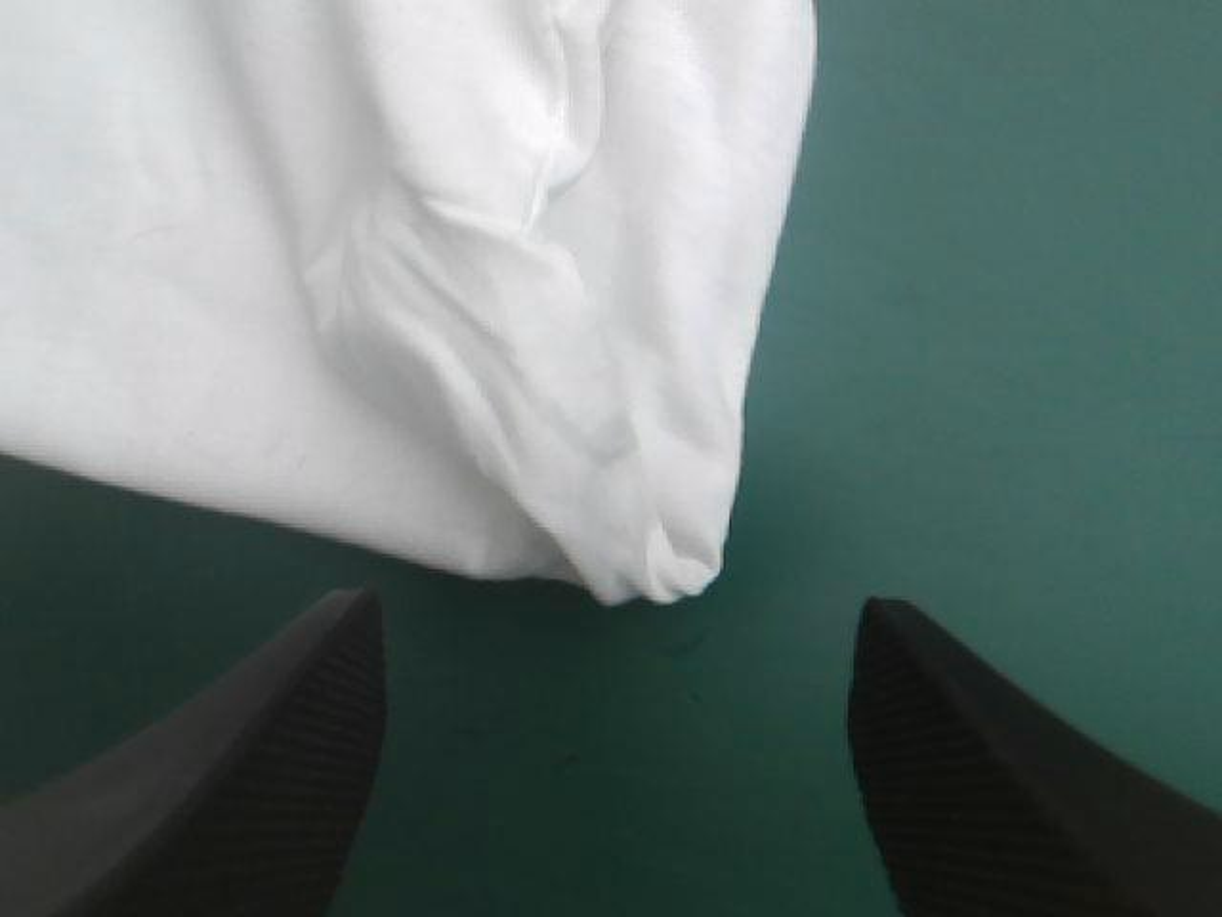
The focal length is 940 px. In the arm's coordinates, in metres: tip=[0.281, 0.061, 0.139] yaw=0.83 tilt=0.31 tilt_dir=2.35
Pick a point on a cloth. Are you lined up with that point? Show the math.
Cloth: at (388, 276)
Going straight down, the gripper lands at: (611, 586)
Gap right in the picture ≈ -0.040 m
Gap up in the picture ≈ 0.053 m
Picture right, in the arm's axes = (cos(yaw), sin(yaw)) = (cos(0.83), sin(0.83)) = (0.675, 0.738)
Picture up, in the arm's axes = (-sin(yaw), cos(yaw)) = (-0.738, 0.675)
Move = gap right × picture right + gap up × picture up = -0.040 × (0.675, 0.738) + 0.053 × (-0.738, 0.675) = (-0.066, 0.006) m
Goal = tip + move = (0.281, 0.061) + (-0.066, 0.006) = (0.215, 0.067) m
Distance to move = √((-0.066)² + 0.006²) = 0.066 m
Lined up (within 0.02 m)? 0.066 ≥ 0.02, so no
